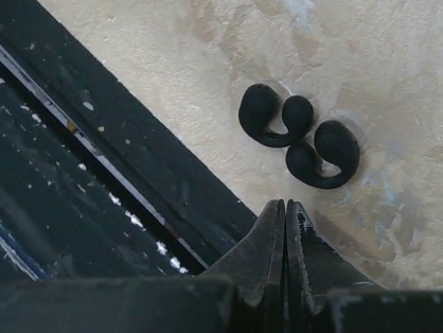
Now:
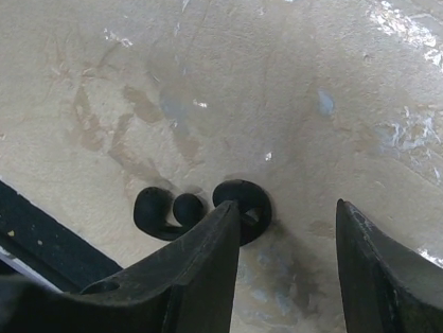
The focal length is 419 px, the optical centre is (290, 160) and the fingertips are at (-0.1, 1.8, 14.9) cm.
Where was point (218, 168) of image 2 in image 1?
[336, 74]
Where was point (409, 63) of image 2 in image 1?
out of view
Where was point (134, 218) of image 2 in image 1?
[239, 114]
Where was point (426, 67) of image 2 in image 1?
out of view
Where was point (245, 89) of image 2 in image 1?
out of view
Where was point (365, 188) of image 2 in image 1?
out of view
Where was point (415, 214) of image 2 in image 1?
out of view
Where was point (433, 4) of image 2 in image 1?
out of view
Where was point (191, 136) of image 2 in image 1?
[312, 34]
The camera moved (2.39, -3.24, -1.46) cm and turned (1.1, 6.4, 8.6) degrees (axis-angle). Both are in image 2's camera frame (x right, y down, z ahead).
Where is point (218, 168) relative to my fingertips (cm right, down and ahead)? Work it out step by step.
In image 1: (336, 74)
Lens distortion: small
With the camera's turn undone = (336, 74) rotated by (-1.1, -6.4, -8.6) degrees = (276, 80)
Shift in y = 80 − 168 = -88 px
Pixels from centre = 80 − 160 = -80 px
Depth = (focal length × move down − pixels from centre × move ahead) / shift = (419 × (-3.24) − (-80) × (-1.46)) / (-88) = (-1357.56 − 116.8) / (-88) = -1474.36 / (-88) = 16.8 cm
Right of the camera = (x − centre x) × depth / focal length = (218 − 290) × 16.8 / 419 = -2.9 cm
Down from the camera = (y − centre y) × depth / focal length = (168 − 160) × 16.8 / 419 = 0.3 cm
Offset = (right, down, depth) − fingertips = (-2.9, 0.3, 16.8) − (-0.1, 1.8, 14.9) = (-2.8, -1.5, 1.9) cm
Between the fingers? no
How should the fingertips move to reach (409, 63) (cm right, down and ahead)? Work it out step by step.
In image 1: out of view, so can't triangulate
Depth ≈ 14.9 cm
Right of the camera = (x − centre x) × depth / focal length = (409 − 290) × 14.9 / 419 = 4.2 cm
Down from the camera = (y − centre y) × depth / focal length = (63 − 160) × 14.9 / 419 = -3.4 cm
Offset = (right, down, depth) − fingertips = (4.2, -3.4, 14.9) − (-0.1, 1.8, 14.9) = (4.3, -5.2, 0.0) cm
Between the fingers? no
